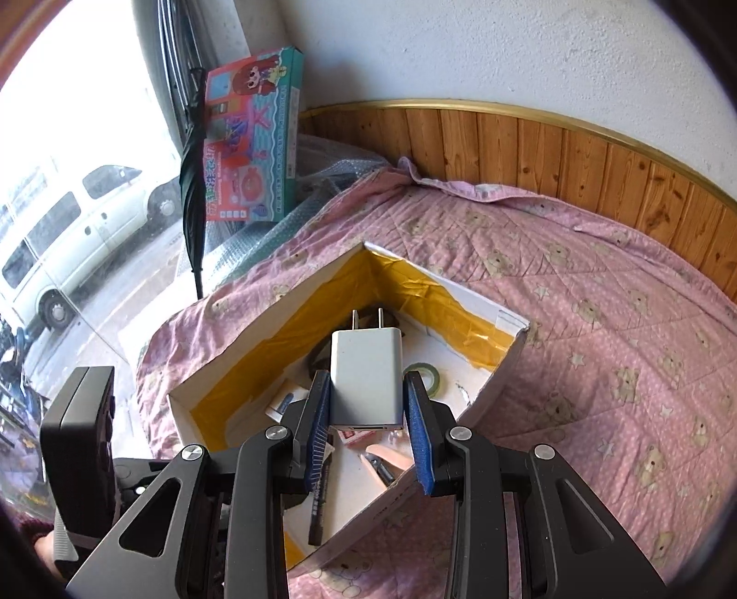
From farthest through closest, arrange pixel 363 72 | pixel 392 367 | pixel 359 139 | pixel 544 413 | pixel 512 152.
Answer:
pixel 359 139, pixel 363 72, pixel 512 152, pixel 544 413, pixel 392 367

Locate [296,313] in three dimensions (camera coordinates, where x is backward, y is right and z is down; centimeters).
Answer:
(-33.5, -8.3, 0.9)

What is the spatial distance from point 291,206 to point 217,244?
27.4cm

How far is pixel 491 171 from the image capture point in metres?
0.526

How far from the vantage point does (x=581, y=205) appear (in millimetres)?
415

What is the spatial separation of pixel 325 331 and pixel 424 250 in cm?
22.2

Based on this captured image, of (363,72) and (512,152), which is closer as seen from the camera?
(512,152)

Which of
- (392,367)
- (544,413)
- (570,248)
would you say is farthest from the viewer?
(570,248)

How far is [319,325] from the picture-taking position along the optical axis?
369 mm

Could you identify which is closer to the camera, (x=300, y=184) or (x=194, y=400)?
(x=194, y=400)

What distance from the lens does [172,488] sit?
5.2 cm

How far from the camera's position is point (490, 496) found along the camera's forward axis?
0.051m

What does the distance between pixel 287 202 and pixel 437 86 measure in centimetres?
46.0

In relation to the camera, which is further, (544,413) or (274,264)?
(274,264)

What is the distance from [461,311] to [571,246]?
0.326 metres

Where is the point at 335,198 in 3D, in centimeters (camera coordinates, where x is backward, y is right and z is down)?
(-61.0, -6.7, -24.3)

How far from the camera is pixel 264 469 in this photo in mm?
61

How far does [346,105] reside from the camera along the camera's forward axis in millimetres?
651

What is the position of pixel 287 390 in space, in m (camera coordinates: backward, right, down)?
(-0.311, -0.090, 0.099)

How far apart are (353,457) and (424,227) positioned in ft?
1.368

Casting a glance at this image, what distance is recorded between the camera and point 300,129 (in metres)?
0.765

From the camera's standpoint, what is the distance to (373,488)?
0.848 feet

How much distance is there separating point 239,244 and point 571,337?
2.480ft
